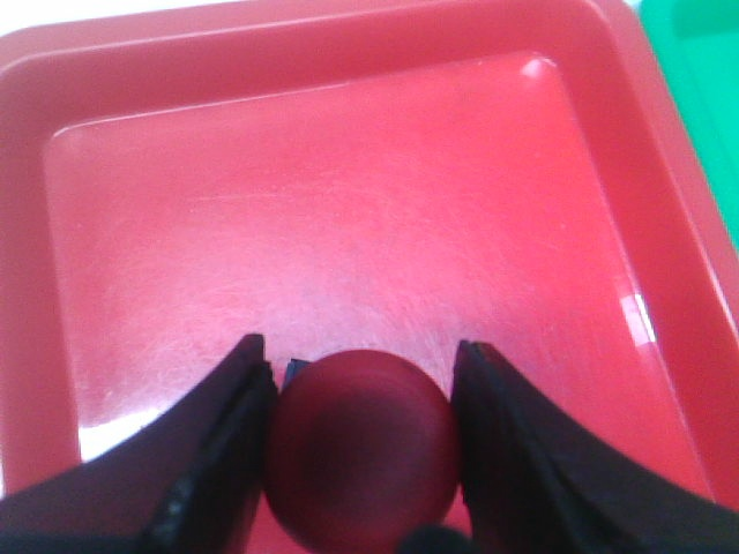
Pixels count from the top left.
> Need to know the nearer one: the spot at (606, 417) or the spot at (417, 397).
The spot at (417, 397)
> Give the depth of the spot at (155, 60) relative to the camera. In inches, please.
8.2 inches
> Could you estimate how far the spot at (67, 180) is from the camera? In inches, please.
8.4 inches
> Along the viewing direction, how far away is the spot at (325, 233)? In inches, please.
8.7 inches
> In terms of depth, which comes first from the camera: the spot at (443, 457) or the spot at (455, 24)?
The spot at (443, 457)
